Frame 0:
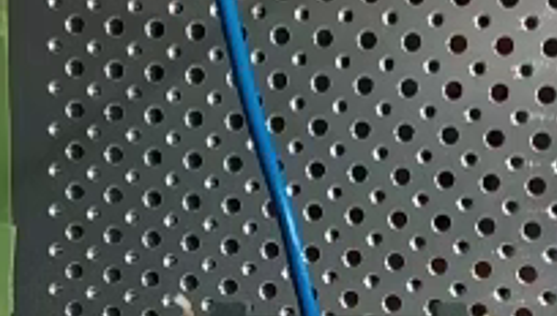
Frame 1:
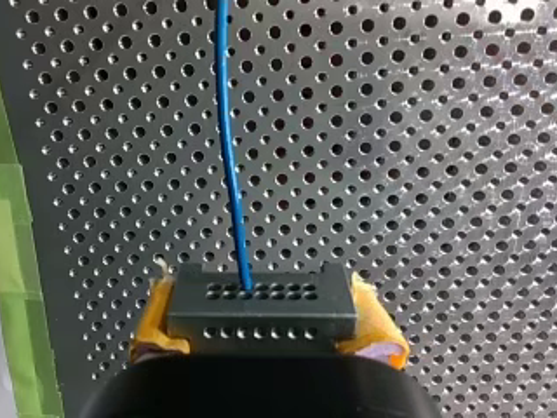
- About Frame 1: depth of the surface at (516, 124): 370 mm
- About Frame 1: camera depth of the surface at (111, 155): 379 mm
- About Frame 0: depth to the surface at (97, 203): 411 mm
